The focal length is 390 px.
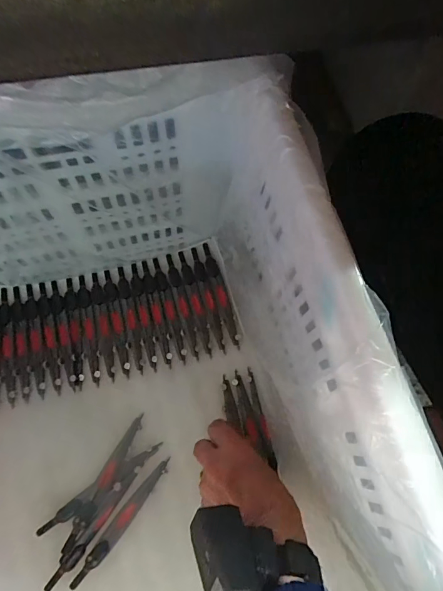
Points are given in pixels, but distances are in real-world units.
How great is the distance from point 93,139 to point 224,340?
0.250 meters

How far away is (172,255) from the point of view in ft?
1.536

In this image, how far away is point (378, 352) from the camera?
18.8cm

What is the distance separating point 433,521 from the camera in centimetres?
16.5

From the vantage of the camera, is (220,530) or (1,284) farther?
(1,284)

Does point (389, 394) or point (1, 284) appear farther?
point (1, 284)

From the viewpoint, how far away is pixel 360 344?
191mm

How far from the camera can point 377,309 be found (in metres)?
0.198

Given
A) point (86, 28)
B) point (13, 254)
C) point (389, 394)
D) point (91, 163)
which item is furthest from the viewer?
point (13, 254)

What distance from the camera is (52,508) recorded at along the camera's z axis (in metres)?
0.368

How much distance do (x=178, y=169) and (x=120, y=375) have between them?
0.735 feet

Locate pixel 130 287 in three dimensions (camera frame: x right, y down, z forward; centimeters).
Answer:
(-10.6, -0.9, 45.4)

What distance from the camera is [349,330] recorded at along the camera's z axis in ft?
0.648

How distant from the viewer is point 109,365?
0.423 metres

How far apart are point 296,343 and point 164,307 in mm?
214

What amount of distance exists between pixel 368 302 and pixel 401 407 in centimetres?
5.3

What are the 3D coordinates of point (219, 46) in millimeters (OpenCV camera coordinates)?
(-1, -100, 155)

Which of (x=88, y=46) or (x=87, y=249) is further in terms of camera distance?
(x=87, y=249)

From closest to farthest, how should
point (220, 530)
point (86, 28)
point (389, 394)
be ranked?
point (86, 28) < point (389, 394) < point (220, 530)

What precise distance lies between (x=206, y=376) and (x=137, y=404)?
0.257 ft

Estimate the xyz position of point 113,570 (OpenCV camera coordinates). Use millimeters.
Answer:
(-98, 250, 355)

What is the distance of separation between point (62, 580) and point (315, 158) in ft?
1.325

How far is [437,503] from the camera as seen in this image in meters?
0.167
